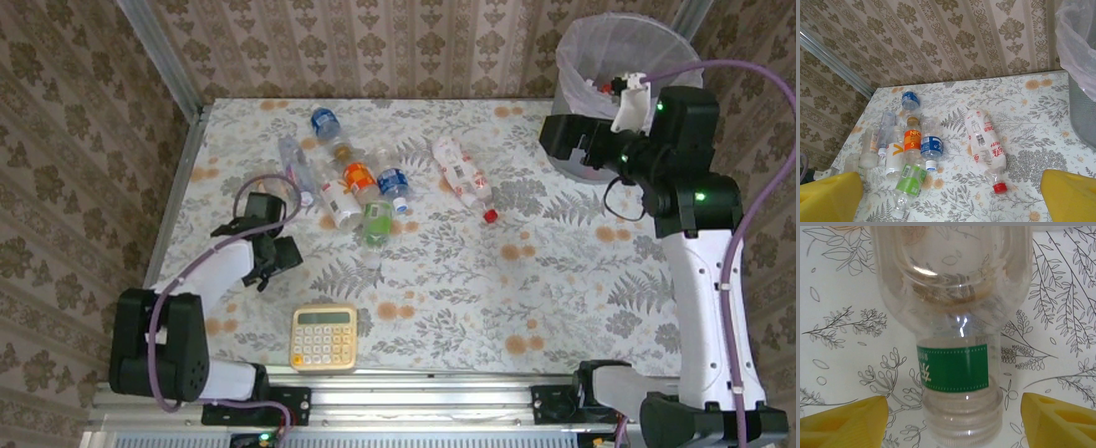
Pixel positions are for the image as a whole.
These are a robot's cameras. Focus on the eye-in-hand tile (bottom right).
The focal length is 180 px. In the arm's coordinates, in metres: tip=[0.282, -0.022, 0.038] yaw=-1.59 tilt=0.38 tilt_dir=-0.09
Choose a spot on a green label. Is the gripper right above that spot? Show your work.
Green label: pixel (952, 369)
Spot straight below the gripper: (952, 403)
Gap right in the picture: about 0.000 m
Gap up in the picture: about 0.024 m
Picture right, in the arm's axes = (cos(yaw), sin(yaw)) = (cos(-1.59), sin(-1.59)) = (-0.019, -1.000)
Picture up, in the arm's axes = (-sin(yaw), cos(yaw)) = (1.000, -0.019)
Move = gap right * picture right + gap up * picture up = 0.000 * (-0.019, -1.000) + 0.024 * (1.000, -0.019) = (0.024, 0.000) m
New position = tip + move = (0.282, -0.022) + (0.024, 0.000) = (0.306, -0.022) m
Length of the move = sqrt(0.024^2 + 0.000^2) = 0.024 m
Lined up (within 0.02 m)? 0.024 >= 0.02, so no
